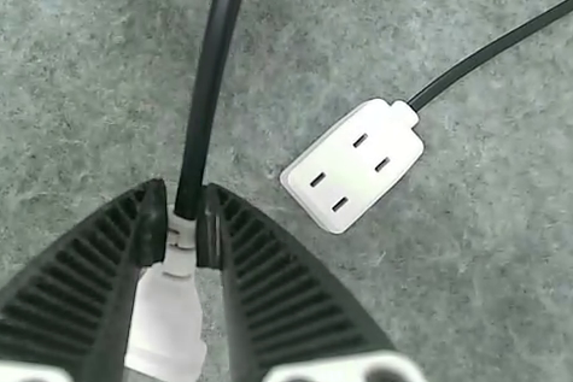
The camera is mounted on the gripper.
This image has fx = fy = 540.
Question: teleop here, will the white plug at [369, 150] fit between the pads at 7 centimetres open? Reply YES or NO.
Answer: YES.

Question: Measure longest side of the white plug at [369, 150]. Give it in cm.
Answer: 5.8

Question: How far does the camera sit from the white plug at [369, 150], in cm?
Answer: 20.4

